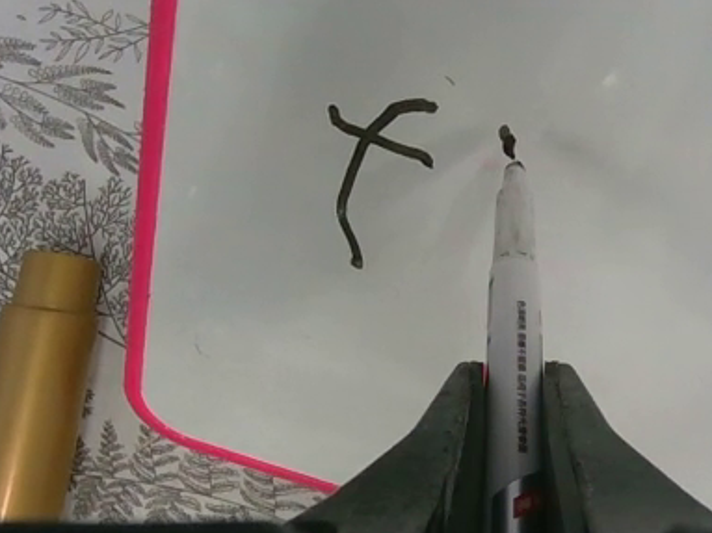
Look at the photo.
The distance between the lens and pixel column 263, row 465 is three hundred four millimetres.
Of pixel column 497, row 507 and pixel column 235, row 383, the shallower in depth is pixel column 497, row 507.
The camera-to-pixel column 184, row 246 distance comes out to two hundred forty-one millimetres.
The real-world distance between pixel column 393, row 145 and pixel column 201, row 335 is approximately ninety-nine millimetres.
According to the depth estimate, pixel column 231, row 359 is two hundred sixty-nine millimetres from the camera.
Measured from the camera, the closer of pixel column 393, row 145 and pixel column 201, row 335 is pixel column 393, row 145.
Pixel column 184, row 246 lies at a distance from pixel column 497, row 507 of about one hundred fifty-three millimetres.
